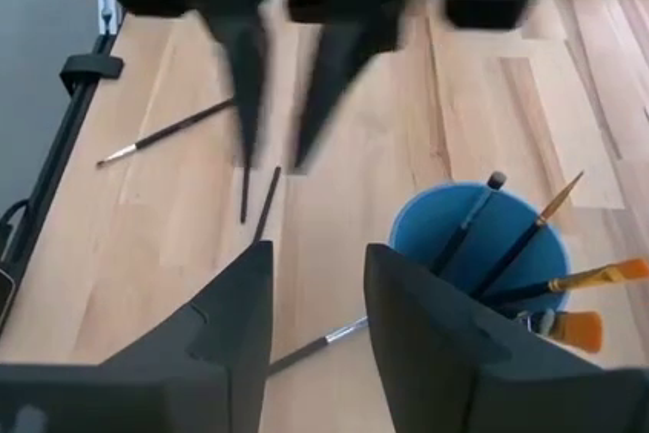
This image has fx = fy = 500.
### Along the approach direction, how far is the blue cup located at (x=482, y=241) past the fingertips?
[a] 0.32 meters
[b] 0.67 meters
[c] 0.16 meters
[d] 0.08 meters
c

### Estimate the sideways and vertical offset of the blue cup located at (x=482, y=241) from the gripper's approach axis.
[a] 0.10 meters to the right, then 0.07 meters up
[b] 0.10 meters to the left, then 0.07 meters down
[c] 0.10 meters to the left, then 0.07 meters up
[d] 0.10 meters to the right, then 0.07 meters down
d

